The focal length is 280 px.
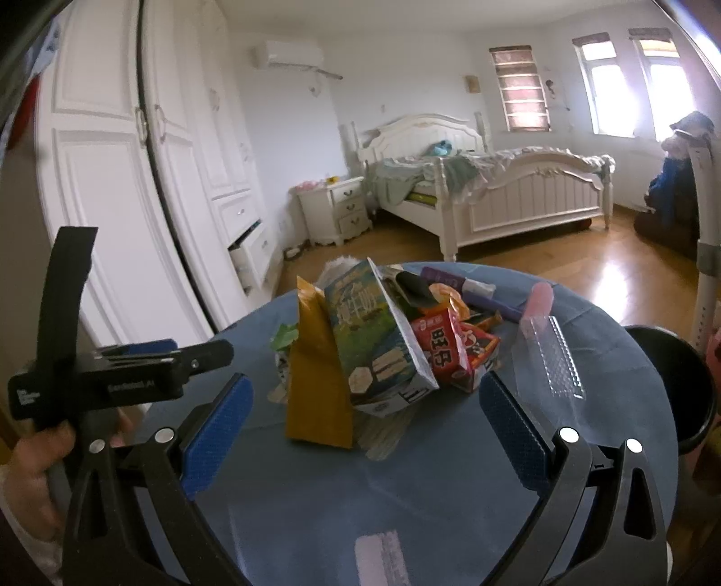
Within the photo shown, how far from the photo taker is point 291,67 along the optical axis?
2.238 meters

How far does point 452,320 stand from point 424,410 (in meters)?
0.076

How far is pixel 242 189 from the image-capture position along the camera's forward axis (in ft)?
5.163

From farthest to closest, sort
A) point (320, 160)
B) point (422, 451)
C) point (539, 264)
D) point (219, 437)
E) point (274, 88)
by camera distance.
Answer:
point (320, 160) > point (274, 88) > point (539, 264) > point (422, 451) > point (219, 437)

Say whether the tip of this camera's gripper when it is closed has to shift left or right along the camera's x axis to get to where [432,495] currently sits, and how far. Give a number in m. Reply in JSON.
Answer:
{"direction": "right", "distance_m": 0.045}

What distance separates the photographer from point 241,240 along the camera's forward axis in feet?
4.328

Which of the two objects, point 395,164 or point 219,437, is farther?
point 395,164

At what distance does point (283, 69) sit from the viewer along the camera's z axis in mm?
2174

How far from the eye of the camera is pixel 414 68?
106.91 inches

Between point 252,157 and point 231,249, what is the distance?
135.7cm

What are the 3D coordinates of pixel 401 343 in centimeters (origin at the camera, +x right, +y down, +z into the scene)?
(2.3, 2.4, 16.2)

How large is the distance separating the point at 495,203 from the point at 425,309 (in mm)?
1672

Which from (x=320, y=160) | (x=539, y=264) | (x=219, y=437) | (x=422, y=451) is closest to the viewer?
(x=219, y=437)

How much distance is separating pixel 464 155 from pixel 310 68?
245.0 centimetres

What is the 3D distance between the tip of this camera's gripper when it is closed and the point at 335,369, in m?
0.077

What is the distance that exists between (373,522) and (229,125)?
6.586 ft

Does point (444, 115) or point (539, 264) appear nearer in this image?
point (539, 264)

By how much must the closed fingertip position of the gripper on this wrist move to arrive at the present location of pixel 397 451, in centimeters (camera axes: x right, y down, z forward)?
(2.5, 7.4, 5.5)

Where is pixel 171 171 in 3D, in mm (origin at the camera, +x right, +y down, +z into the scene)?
(-561, -382, 616)

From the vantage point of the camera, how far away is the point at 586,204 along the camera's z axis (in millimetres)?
1700

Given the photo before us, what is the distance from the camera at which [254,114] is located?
2.129 metres

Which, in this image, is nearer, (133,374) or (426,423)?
(133,374)

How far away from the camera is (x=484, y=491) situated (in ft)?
0.452

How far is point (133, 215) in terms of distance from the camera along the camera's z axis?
1.607 feet

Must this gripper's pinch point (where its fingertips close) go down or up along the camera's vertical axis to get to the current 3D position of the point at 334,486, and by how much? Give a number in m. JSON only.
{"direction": "down", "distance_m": 0.091}

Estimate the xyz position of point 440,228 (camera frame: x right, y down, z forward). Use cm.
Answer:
(47.4, -43.5, 159.4)

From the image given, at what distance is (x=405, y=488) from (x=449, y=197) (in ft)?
5.121
